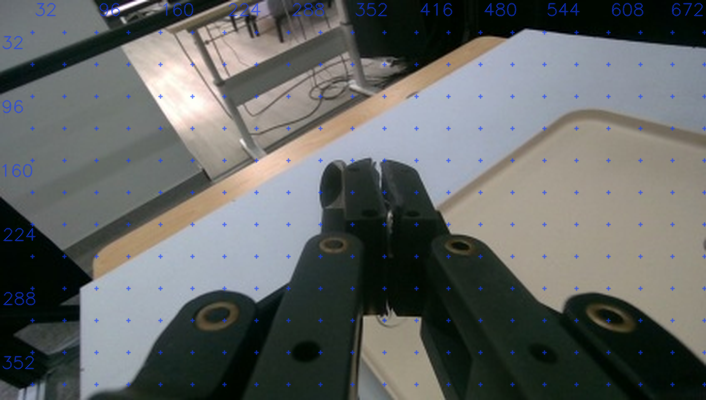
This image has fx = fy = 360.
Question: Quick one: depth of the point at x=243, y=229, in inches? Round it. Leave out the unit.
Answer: 17

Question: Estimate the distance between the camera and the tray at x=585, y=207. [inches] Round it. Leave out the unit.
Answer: 13

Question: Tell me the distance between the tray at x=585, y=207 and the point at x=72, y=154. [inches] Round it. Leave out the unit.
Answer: 72

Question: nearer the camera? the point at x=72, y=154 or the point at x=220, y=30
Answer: point at x=72, y=154

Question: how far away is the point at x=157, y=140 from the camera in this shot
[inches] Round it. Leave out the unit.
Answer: 66

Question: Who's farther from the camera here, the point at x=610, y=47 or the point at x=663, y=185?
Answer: point at x=610, y=47

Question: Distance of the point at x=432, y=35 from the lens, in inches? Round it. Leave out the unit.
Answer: 77

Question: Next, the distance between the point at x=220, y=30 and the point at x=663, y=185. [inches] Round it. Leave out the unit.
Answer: 184

